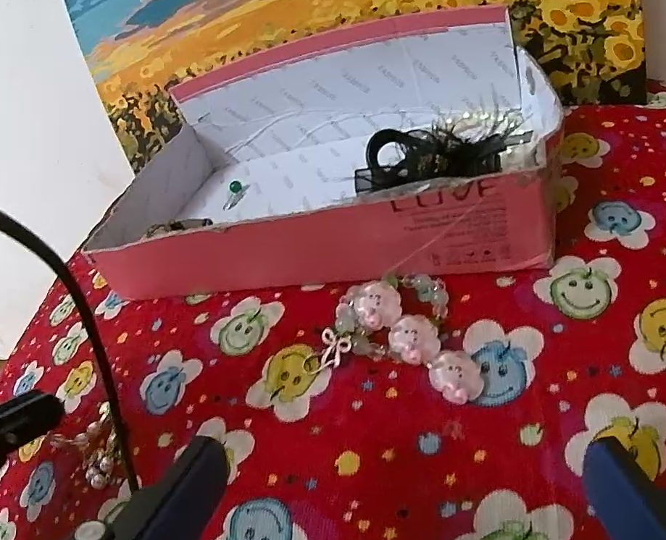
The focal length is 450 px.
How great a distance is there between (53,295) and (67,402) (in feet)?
0.54

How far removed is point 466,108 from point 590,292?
195 mm

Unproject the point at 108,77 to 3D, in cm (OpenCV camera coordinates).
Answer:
(-24.1, -20.3, 39.2)

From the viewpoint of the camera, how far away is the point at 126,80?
39.0 cm

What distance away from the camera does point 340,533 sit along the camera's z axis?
13.4cm

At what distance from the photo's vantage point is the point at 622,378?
0.441ft

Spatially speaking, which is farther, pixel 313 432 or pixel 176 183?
pixel 176 183

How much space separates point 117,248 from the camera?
249mm

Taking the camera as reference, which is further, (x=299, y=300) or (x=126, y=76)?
(x=126, y=76)

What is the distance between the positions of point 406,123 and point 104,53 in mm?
318

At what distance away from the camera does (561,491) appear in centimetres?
11.7

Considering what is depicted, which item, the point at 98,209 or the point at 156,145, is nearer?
the point at 156,145

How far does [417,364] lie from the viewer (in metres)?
0.17

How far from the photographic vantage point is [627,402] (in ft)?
0.42

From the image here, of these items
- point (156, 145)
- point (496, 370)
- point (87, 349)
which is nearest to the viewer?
point (496, 370)

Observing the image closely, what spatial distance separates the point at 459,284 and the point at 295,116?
0.734ft

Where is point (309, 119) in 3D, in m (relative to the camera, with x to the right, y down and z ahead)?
(-0.022, -0.124, 0.352)

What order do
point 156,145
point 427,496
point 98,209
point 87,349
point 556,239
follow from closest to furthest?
point 427,496 < point 556,239 < point 87,349 < point 156,145 < point 98,209

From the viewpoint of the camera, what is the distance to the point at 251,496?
0.512ft

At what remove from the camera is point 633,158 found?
0.726 ft

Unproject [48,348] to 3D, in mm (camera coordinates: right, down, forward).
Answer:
(-230, 55, 298)

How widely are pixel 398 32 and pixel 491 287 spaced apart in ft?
0.64

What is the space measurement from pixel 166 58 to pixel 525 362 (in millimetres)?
394
